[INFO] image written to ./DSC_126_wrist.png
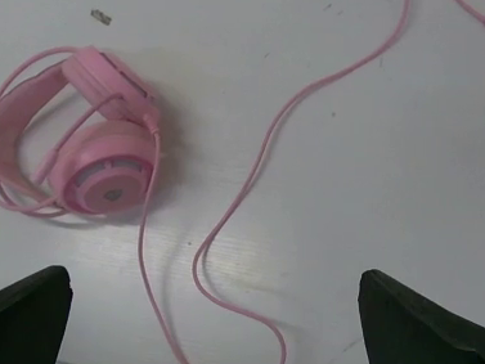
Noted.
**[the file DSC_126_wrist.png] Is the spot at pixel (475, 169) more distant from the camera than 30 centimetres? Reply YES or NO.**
YES

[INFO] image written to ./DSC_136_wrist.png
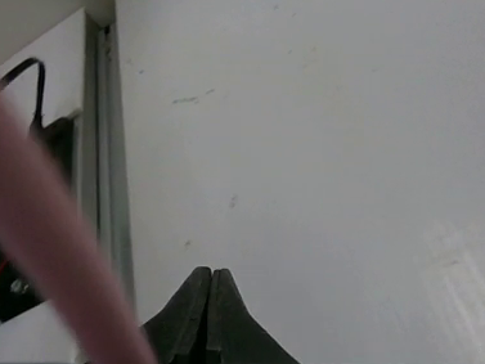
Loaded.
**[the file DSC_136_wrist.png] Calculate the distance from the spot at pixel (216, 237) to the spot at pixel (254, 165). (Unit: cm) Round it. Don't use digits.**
six centimetres

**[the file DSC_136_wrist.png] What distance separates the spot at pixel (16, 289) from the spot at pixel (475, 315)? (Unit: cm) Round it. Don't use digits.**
thirty-three centimetres

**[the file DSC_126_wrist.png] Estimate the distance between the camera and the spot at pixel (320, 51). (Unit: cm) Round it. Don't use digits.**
fifty-three centimetres

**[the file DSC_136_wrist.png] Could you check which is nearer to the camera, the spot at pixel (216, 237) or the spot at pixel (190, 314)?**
the spot at pixel (190, 314)

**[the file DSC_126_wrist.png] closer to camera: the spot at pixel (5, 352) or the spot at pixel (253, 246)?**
the spot at pixel (5, 352)

